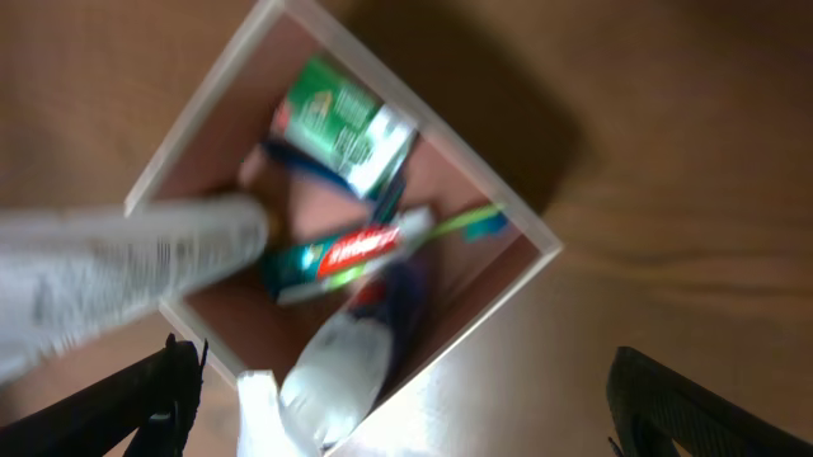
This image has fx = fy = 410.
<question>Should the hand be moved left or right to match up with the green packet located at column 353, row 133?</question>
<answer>Left.</answer>
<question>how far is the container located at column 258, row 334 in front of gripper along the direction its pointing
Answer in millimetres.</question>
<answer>168 millimetres.</answer>
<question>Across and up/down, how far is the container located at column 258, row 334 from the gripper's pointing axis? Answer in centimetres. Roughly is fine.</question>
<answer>11 centimetres to the left; 13 centimetres down.</answer>
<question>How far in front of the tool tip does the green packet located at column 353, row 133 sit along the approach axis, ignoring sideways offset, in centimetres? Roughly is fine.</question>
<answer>20 centimetres.</answer>
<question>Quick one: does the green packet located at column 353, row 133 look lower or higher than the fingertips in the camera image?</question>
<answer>Higher.</answer>
